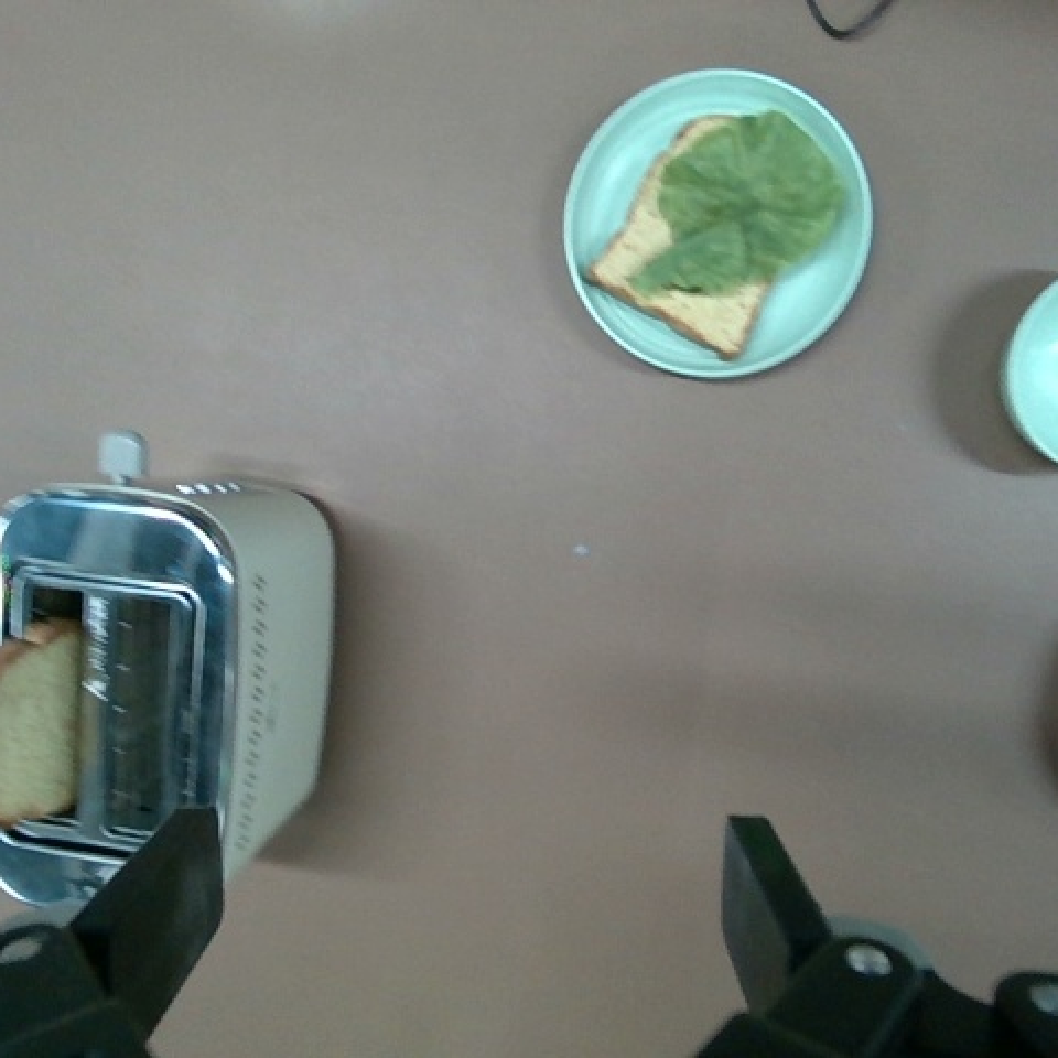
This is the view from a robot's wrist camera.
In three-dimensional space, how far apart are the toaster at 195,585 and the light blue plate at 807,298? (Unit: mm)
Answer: 426
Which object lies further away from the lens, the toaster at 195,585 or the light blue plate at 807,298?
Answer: light blue plate
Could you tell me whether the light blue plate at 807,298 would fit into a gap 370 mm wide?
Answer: Yes.
